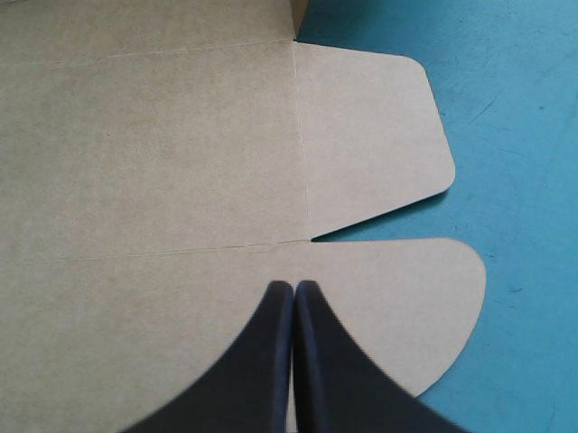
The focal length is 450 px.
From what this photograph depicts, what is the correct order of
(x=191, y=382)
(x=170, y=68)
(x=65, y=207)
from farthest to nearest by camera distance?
(x=170, y=68), (x=65, y=207), (x=191, y=382)

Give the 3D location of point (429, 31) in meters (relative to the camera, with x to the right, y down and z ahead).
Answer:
(0.124, -0.144, 0.393)

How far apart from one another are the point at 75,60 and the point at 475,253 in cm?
33.9

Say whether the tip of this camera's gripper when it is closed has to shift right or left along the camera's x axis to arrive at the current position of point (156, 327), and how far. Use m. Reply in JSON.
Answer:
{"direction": "left", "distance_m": 0.073}

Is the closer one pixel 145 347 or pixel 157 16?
pixel 145 347

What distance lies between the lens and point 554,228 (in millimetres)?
278

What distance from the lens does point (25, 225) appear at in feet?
0.93

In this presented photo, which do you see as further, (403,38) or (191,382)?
(403,38)

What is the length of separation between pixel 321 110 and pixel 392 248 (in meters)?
0.12

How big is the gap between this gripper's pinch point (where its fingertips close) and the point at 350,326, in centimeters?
13.5

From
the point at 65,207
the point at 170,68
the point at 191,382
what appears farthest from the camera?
the point at 170,68

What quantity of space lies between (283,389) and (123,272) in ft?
0.70

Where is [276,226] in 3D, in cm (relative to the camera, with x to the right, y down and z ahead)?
(-0.7, 2.0, 28.1)

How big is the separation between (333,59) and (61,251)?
0.25 metres

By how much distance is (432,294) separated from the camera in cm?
25.5

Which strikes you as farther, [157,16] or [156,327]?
[157,16]

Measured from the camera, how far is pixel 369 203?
0.949 feet

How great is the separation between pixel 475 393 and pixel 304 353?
180mm

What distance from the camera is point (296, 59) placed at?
0.37 meters

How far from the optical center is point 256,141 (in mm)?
320

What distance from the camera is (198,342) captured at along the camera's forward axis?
0.24 metres

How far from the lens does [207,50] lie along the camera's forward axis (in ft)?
1.24

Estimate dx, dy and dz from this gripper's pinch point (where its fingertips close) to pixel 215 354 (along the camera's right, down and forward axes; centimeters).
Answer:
(-3.9, 5.1, 11.3)

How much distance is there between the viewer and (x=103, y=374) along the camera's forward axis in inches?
9.09

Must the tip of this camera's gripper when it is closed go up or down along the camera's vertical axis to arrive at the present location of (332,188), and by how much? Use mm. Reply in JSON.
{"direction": "up", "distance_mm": 37}

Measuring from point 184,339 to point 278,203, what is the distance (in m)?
0.10

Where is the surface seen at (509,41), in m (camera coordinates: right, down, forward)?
(0.188, -0.131, 0.383)
